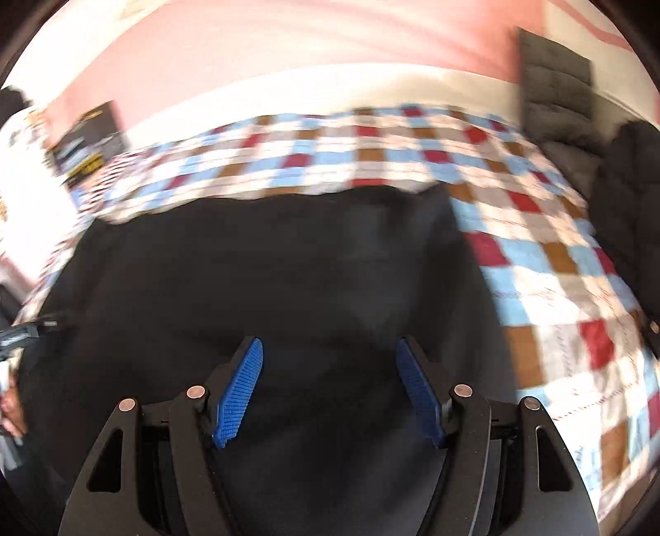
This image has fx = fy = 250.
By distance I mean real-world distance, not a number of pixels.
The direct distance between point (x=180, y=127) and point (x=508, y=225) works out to 103.3 centimetres.
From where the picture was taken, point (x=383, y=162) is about 46.9 centimetres away.
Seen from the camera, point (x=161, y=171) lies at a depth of 56.1 centimetres.
